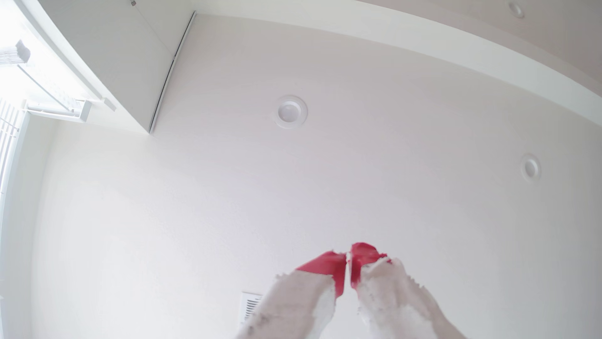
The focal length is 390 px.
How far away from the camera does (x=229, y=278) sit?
112.2cm

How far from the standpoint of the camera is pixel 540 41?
126.0cm

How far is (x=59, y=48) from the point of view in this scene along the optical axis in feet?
1.990

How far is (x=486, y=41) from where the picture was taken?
116.2 cm

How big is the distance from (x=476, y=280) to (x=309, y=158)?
27.11 inches

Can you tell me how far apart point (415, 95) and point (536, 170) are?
0.556m

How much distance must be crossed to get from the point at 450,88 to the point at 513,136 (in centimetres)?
30.5

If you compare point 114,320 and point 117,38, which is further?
point 114,320

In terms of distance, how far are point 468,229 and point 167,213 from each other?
3.210 ft

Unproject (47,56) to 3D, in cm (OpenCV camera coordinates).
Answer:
(-62.3, -28.0, 62.7)

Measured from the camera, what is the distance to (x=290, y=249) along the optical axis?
114.9cm

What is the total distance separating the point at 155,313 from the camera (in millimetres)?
1084

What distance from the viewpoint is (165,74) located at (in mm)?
1114

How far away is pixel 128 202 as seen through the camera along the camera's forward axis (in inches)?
45.38

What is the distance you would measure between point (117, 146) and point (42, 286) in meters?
0.671

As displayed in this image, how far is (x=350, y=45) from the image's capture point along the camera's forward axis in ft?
4.263

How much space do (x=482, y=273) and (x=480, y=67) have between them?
0.755 meters

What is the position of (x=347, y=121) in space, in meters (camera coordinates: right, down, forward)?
(0.099, -0.181, 1.239)

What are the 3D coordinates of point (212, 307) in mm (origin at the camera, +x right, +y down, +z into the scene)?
(-320, 403, 1099)

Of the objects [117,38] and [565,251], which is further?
[565,251]
